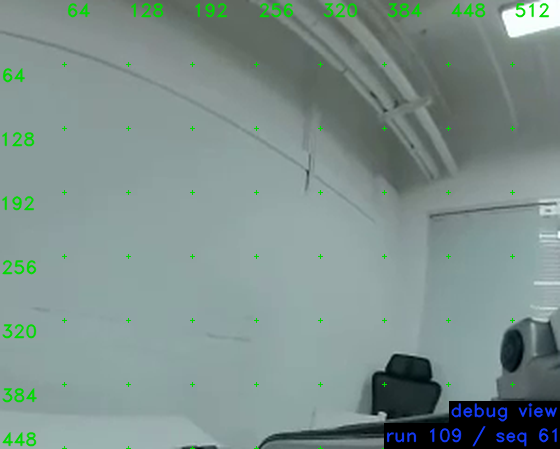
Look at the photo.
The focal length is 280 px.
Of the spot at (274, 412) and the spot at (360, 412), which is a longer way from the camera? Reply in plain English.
The spot at (360, 412) is the farther one.
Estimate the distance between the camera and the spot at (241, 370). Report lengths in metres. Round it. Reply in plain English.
It's roughly 1.2 meters from the lens.
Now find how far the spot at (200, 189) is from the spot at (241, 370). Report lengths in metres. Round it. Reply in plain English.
Around 0.9 meters.
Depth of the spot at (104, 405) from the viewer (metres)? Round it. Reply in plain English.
Somewhere near 0.8 meters.
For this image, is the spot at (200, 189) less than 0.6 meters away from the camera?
No
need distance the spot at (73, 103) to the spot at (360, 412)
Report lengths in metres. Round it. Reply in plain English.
They're about 2.6 meters apart.
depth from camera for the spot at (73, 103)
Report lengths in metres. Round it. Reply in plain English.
Maybe 0.9 meters.
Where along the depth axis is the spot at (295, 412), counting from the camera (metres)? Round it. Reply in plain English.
Close to 1.4 meters.
